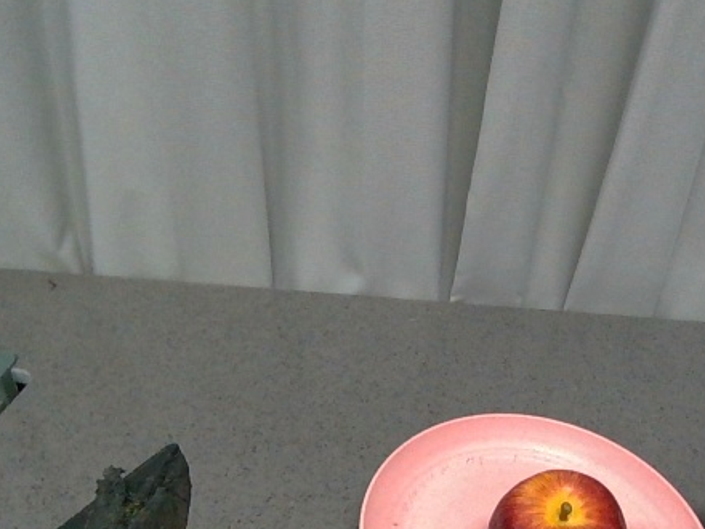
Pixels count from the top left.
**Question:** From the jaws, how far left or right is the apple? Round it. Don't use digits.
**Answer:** eight centimetres right

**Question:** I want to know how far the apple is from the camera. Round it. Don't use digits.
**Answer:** thirty-six centimetres

